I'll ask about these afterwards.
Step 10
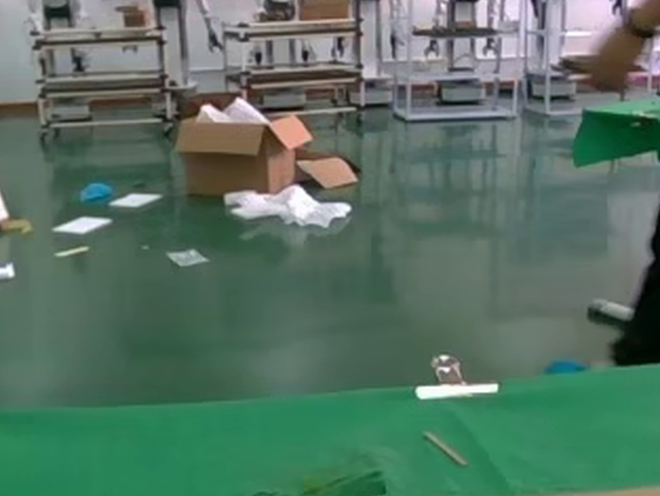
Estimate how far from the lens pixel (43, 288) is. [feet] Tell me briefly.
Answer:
Roughly 11.0 ft.
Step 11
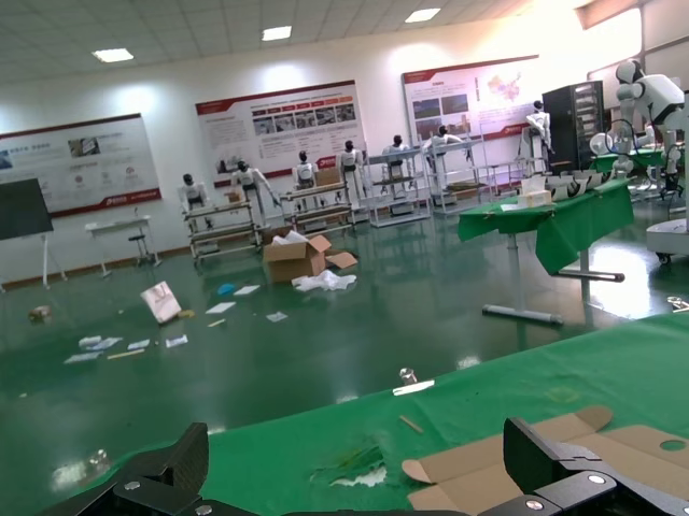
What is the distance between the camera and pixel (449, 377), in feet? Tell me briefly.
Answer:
Maybe 2.5 ft.
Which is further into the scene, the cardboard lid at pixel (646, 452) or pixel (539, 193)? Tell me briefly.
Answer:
Pixel (539, 193), by depth.
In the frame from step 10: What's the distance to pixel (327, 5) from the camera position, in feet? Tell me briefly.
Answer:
Maybe 21.7 ft.
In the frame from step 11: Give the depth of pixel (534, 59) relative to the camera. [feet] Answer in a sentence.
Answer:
It's roughly 24.3 ft from the lens.
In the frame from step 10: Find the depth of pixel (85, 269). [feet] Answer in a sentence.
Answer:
The camera is 11.7 ft from pixel (85, 269).
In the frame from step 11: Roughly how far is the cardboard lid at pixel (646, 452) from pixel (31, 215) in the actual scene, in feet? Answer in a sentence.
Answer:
I get 25.9 ft.
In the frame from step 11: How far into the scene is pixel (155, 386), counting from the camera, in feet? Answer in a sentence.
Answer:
It's 9.2 ft away.
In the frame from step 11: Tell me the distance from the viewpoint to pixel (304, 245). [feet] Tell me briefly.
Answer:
Roughly 14.4 ft from the viewpoint.
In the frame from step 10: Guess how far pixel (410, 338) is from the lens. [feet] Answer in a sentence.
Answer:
Its depth is about 9.4 ft.
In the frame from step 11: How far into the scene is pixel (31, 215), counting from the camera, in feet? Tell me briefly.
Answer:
Somewhere near 21.1 ft.
